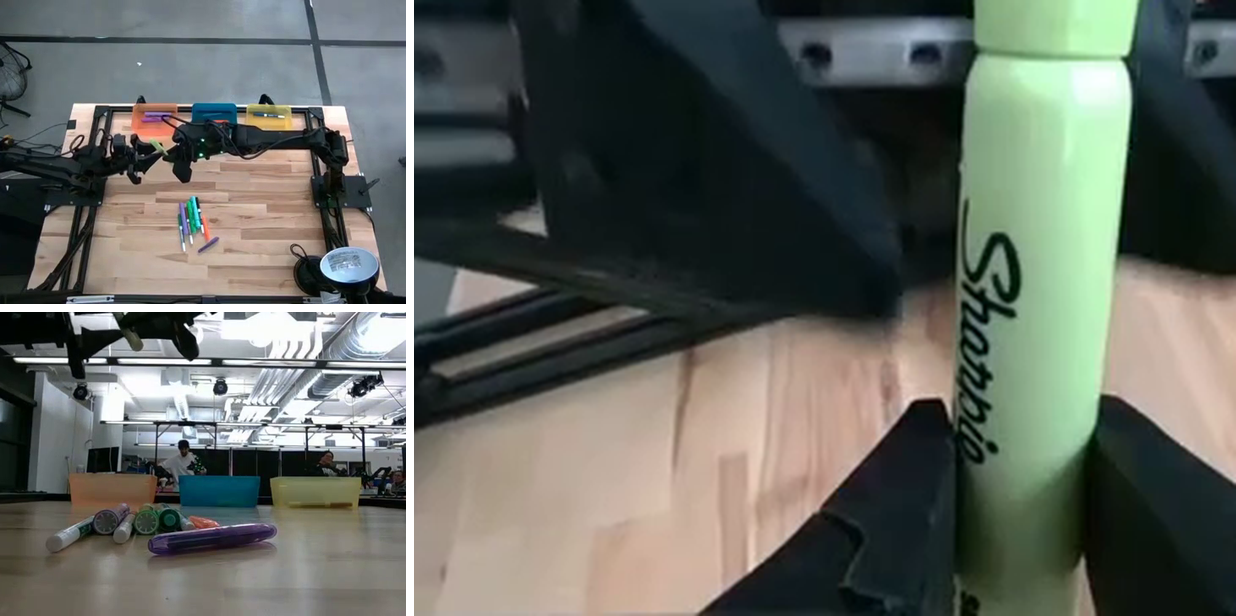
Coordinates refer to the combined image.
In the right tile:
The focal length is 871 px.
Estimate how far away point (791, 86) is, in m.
0.099
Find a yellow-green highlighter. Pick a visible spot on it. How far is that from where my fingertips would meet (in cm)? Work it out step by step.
Where the fingertips would meet: pixel (1021, 434), depth ≈ 10.9 cm
Yellow-green highlighter: pixel (1037, 262), depth ≈ 8.3 cm
Forward = object depth - fingertip depth = 8.3 - 10.9 = -2.6 cm
Right of the fingertips ≈ -0.1 cm
Down from the fingertips ≈ -2.1 cm
Total distance = sqrt(forward^2 + right^2 + down^2) = sqrt((-2.6)^2 + (-0.1)^2 + (-2.1)^2) = 3.3 cm
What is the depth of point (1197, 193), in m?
0.100
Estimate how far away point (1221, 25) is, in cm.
17.9
